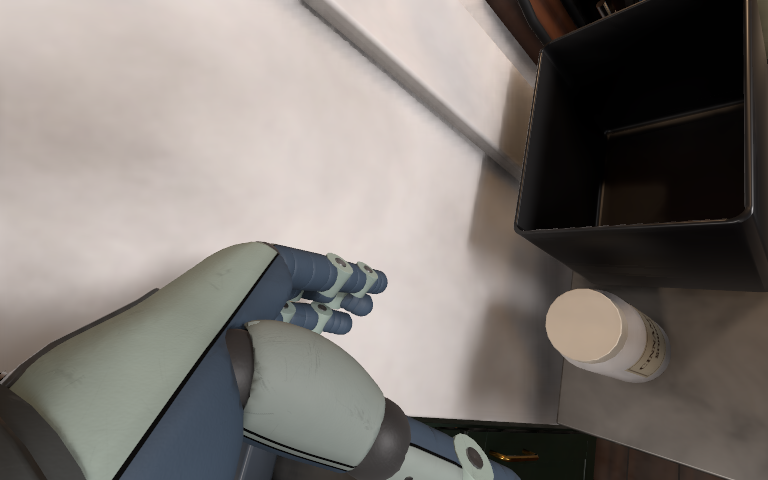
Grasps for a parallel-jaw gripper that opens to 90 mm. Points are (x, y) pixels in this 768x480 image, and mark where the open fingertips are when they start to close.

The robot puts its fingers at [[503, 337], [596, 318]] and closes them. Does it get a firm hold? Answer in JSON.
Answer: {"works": false, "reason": "finger_hits_object"}

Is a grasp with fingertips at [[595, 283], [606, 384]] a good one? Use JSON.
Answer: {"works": true}

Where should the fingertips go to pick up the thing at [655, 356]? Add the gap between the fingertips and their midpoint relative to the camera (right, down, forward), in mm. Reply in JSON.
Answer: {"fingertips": [[587, 284], [613, 386]], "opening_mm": 85, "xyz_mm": [182, 78, 317]}

